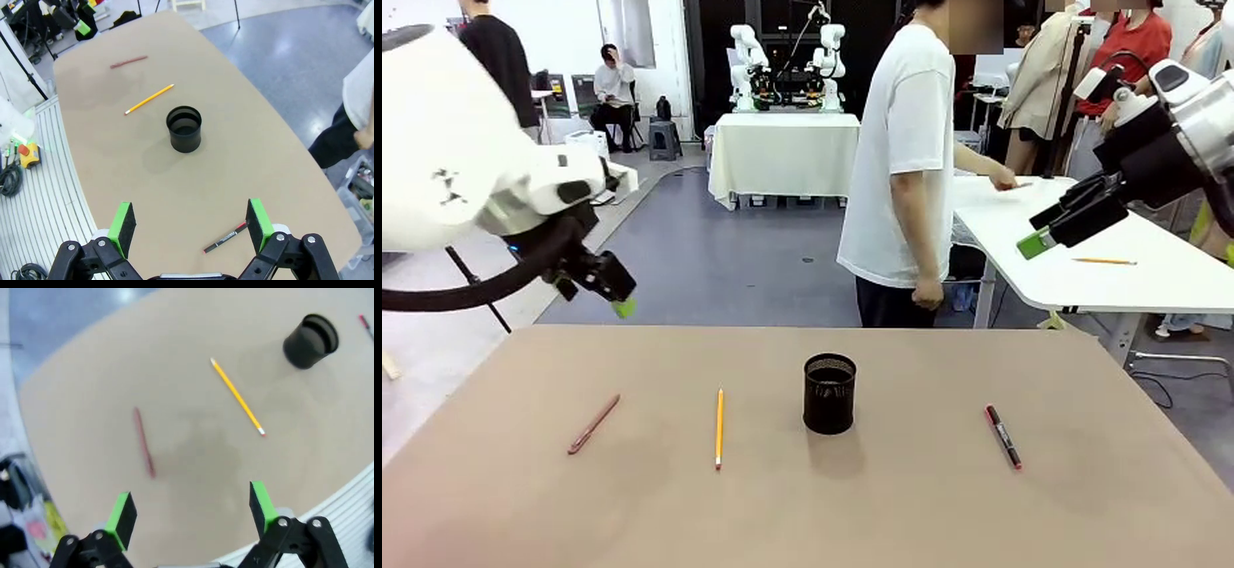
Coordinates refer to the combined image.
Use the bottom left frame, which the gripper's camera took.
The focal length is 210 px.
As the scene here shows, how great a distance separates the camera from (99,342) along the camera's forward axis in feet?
1.386

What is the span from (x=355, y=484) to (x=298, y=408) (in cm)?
38.5

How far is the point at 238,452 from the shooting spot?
0.400 meters

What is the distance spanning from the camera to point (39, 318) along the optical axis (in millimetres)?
1461

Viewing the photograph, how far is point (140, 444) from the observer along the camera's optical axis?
41.1 cm

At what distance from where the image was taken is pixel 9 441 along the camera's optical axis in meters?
1.456

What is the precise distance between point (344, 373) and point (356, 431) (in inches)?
5.43

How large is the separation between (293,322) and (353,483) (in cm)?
50.4

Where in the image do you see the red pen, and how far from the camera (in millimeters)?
(143, 441), 407 millimeters

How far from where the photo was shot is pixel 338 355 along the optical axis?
38.5 cm

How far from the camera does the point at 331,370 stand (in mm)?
387

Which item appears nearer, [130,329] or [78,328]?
[130,329]

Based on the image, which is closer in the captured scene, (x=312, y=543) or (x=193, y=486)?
(x=312, y=543)

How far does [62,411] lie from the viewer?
16.73 inches

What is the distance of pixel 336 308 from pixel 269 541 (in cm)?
59.4

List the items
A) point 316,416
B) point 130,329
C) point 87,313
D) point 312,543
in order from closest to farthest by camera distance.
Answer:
point 312,543, point 316,416, point 130,329, point 87,313

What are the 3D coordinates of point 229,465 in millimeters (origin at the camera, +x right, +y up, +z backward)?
(78, -62, -401)

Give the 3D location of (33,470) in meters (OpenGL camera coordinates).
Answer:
(-1.311, -0.318, -1.436)
